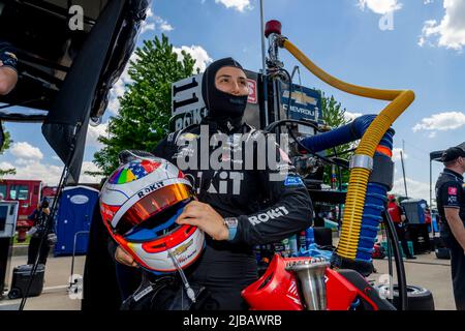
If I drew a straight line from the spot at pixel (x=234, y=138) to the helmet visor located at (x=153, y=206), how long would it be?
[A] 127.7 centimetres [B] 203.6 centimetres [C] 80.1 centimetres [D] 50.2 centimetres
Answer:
[D]
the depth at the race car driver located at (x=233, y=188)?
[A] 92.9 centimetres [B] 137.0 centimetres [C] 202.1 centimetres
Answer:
[B]
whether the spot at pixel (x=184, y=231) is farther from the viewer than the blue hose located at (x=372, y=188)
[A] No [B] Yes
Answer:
[A]
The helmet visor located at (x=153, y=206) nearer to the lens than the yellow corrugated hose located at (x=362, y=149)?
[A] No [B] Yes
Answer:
[B]
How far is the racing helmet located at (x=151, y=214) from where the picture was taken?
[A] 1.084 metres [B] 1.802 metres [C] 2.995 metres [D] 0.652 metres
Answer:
[A]
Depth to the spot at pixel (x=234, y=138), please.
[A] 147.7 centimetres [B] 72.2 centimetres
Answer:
[A]
